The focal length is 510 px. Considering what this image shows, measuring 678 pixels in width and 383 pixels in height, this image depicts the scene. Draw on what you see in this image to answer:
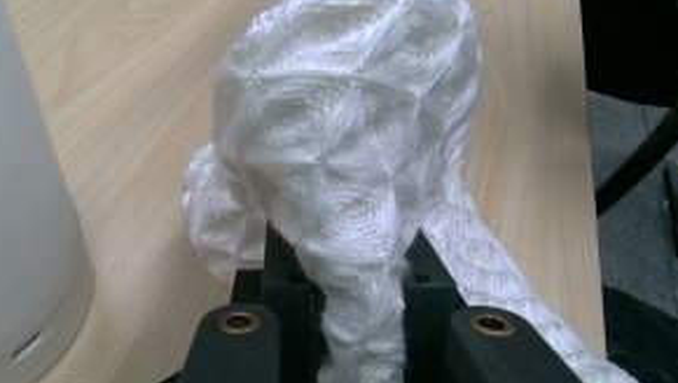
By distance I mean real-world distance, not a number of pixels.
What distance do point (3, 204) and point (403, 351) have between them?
0.092 m

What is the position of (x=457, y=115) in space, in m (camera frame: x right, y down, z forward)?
(0.020, -0.013, 0.090)

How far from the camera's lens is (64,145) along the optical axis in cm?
20.6

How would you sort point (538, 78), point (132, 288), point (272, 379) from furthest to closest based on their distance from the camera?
point (538, 78) > point (132, 288) > point (272, 379)

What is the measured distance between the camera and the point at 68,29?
0.264m

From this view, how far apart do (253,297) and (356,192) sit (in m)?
0.027

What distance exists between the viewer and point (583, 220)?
229 mm

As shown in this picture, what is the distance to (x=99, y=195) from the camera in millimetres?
192

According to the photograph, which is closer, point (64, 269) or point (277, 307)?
point (277, 307)

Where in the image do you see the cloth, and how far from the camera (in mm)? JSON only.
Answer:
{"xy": [347, 150], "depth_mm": 78}

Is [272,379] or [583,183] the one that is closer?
[272,379]

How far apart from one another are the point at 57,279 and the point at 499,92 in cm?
23.8

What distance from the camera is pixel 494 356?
0.066 m

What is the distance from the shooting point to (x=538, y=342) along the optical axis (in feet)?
0.228

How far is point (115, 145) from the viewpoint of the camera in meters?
0.211

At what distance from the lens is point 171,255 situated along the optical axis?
17.9 centimetres

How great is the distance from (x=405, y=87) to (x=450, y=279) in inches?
1.22

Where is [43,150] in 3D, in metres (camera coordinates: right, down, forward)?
(-0.076, -0.011, 0.124)
